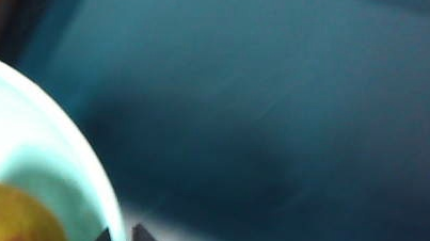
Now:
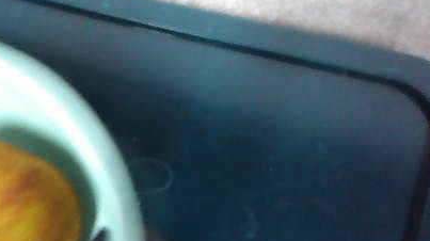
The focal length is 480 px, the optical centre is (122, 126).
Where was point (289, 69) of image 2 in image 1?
[400, 8]
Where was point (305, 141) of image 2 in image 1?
[411, 52]
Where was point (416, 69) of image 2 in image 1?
out of view
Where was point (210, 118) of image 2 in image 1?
[345, 36]
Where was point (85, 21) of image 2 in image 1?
out of view
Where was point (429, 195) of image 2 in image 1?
out of view
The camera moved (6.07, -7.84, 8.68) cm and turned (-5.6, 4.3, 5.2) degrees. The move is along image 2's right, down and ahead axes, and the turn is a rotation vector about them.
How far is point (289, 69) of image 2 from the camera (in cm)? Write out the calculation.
In image 1: (400, 8)
Lens distortion: small
With the camera's turn undone = (400, 8) rotated by (5.6, -4.3, -5.2) degrees = (348, -61)
Parallax in y = -61 - 69 = -130 px
Pixels from centre = -61 - 126 = -187 px
Depth = (focal length * move down - pixels from centre * move ahead) / parallax = (480 * (-7.84) - (-187) * 8.68) / (-130) = (-3763.2 - (-1623.16)) / (-130) = -2140.04 / (-130) = 16.5 cm
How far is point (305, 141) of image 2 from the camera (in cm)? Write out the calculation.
In image 1: (411, 52)
Lens distortion: small
With the camera's turn undone = (411, 52) rotated by (5.6, -4.3, -5.2) degrees = (360, -17)
Parallax in y = -17 - 141 = -158 px
Pixels from centre = -17 - 126 = -143 px
Depth = (focal length * move down - pixels from centre * move ahead) / parallax = (480 * (-7.84) - (-143) * 8.68) / (-158) = (-3763.2 - (-1241.24)) / (-158) = -2521.96 / (-158) = 16.0 cm
